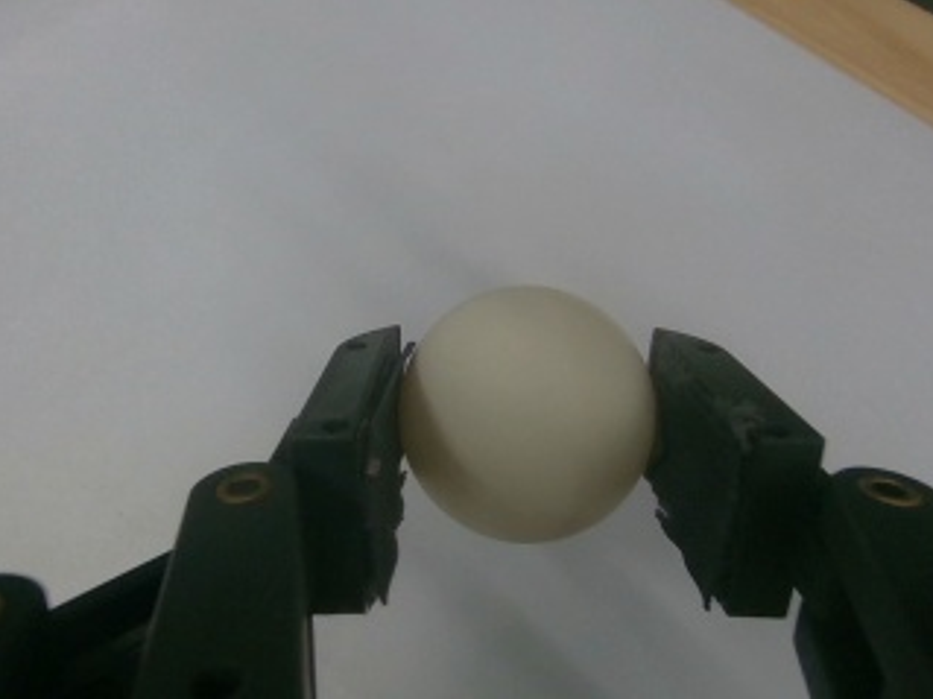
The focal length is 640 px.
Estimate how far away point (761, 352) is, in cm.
21.3
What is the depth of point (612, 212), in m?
0.232
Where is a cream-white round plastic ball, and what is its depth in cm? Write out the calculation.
Pixel: (530, 416)
Edges: (527, 288), (527, 542)
Apparent size = 542 - 288 = 254 px
Actual size: about 3.8 cm
Distance = focal length * actual size / apparent size = 640 * 3.8 / 254 = 9.6 cm
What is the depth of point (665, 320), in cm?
21.6
